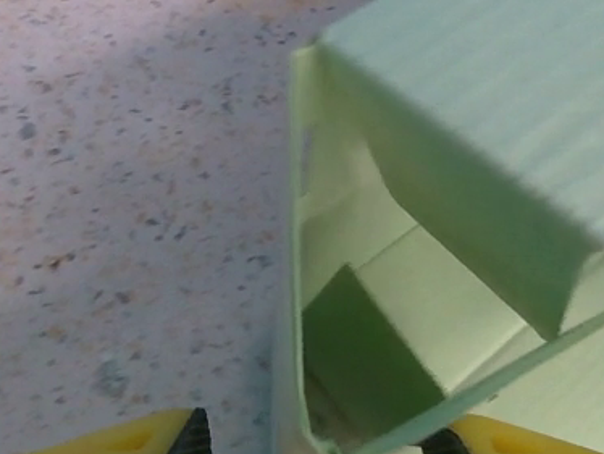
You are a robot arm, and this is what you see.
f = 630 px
Q1. please estimate depth for the raised green panel at pixel (570, 100)
No need to be exact.
A1. 7 cm

Q2. Give me the difference in range between pixel (582, 386) and pixel (572, 136), the first being farther. No need to be exact.
A2. 10 cm

Q3. camera distance: pixel (136, 440) less than pixel (112, 83)?
A3. yes

Q4. At what distance from the camera does pixel (142, 369) appear? No need to be exact.
A4. 15 cm

Q5. the camera and pixel (34, 409) more than 6.1 cm apart?
A5. yes

Q6. Calculate the distance from pixel (582, 386) to pixel (572, 136). No need to be exact.
A6. 12 cm

Q7. Not the pixel distance, the real one: how far is pixel (136, 440) from the raised green panel at pixel (570, 100)? No need to be exact.
A7. 7 cm

Q8. how far pixel (112, 83) from pixel (123, 372)
No need to be exact.
A8. 8 cm

